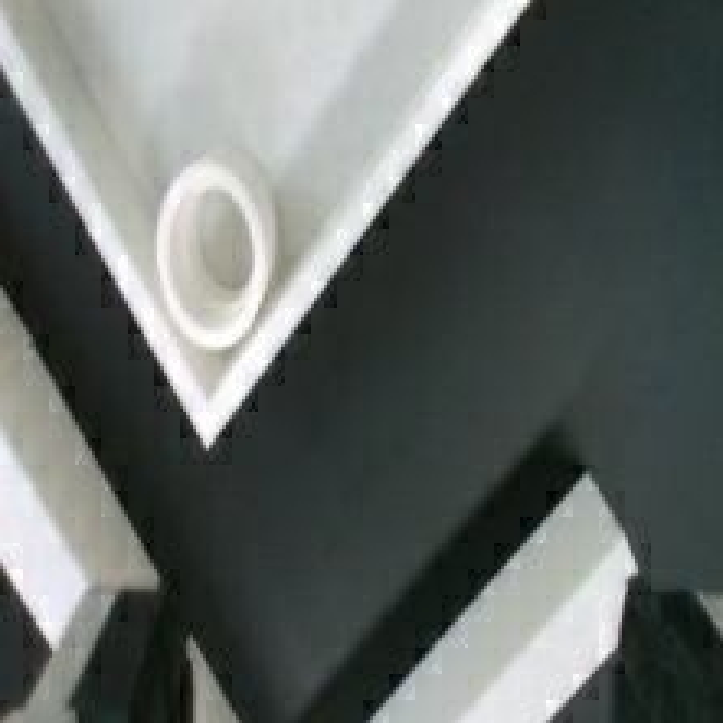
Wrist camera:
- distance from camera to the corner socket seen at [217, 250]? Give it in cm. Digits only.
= 18.3
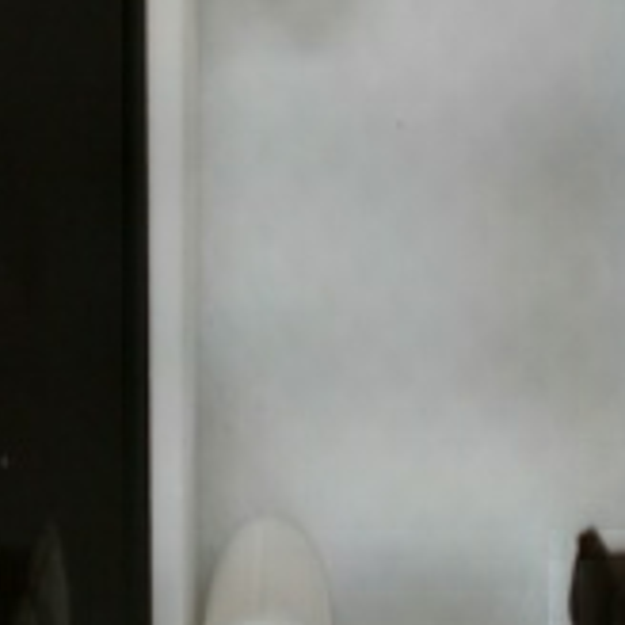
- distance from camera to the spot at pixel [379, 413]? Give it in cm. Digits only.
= 15.7
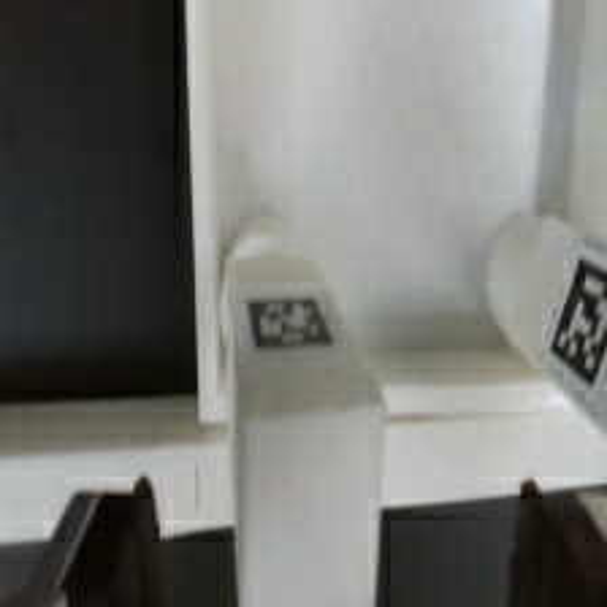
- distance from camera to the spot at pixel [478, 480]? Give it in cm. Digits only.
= 17.8
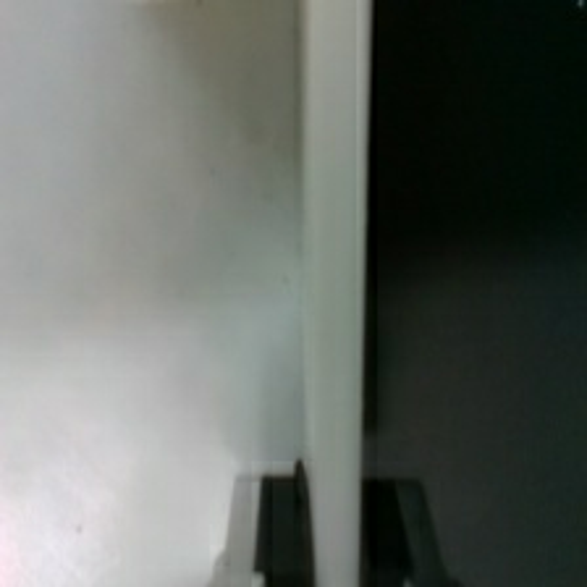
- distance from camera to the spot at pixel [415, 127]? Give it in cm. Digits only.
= 8.3
